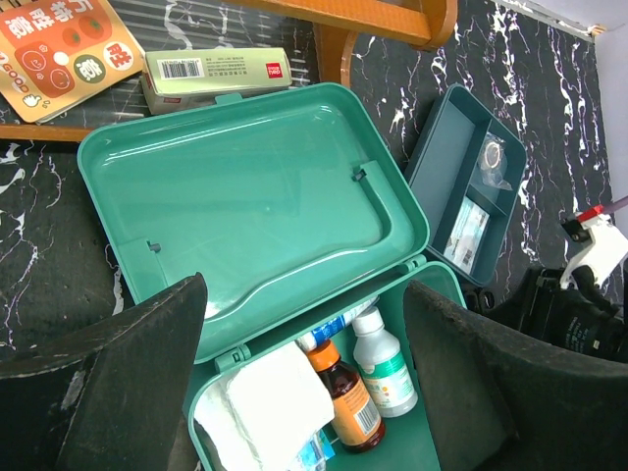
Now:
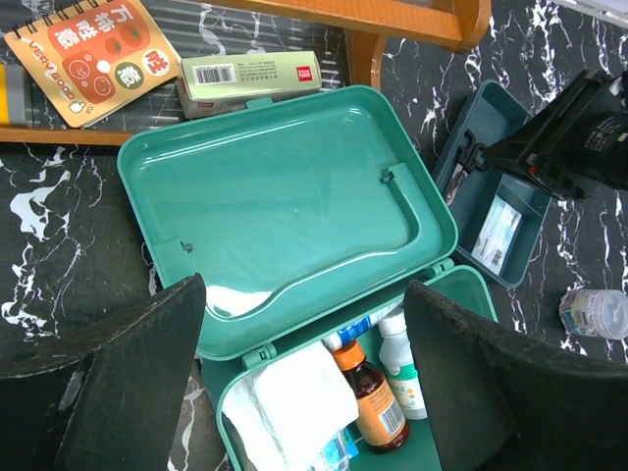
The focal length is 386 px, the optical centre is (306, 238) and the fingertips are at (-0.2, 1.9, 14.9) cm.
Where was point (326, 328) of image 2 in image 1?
[299, 328]
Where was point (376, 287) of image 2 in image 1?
[349, 285]
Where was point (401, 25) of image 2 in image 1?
[372, 21]
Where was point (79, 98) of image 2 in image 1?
[35, 91]
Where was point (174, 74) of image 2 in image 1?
[138, 68]
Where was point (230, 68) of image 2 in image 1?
[197, 63]
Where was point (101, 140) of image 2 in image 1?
[59, 136]
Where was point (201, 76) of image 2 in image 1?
[167, 70]
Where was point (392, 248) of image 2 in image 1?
[365, 246]
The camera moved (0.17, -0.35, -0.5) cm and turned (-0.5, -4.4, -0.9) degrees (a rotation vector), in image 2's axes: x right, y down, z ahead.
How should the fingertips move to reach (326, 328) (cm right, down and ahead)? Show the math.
In image 1: (299, 328)
Lens distortion: small
Corrected for the turn = (299, 328) rotated by (0.5, 4.4, 0.9) degrees = (327, 325)
Shift in y = 325 − 328 = -3 px, too small to triangulate
Depth ≈ 24.8 cm
Right of the camera = (x − centre x) × depth ÷ focal length = (326 − 306) × 24.8 ÷ 386 = 1.3 cm
Down from the camera = (y − centre y) × depth ÷ focal length = (328 − 238) × 24.8 ÷ 386 = 5.8 cm
Offset = (right, down, depth) − fingertips = (1.3, 5.8, 24.8) − (-0.2, 1.9, 14.9) = (1.5, 3.9, 9.9) cm
Between the fingers? no
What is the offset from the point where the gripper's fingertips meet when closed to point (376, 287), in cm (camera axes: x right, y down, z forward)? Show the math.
In image 1: (349, 285)
Lens distortion: small
Corrected for the turn = (349, 285) rotated by (0.5, 4.4, 0.9) degrees = (379, 283)
Shift in y = 283 − 287 = -4 px, too small to triangulate
Depth ≈ 26.6 cm
Right of the camera = (x − centre x) × depth ÷ focal length = (376 − 306) × 26.6 ÷ 386 = 4.8 cm
Down from the camera = (y − centre y) × depth ÷ focal length = (287 − 238) × 26.6 ÷ 386 = 3.4 cm
Offset = (right, down, depth) − fingertips = (4.8, 3.4, 26.6) − (-0.2, 1.9, 14.9) = (5.0, 1.5, 11.7) cm
Between the fingers? no
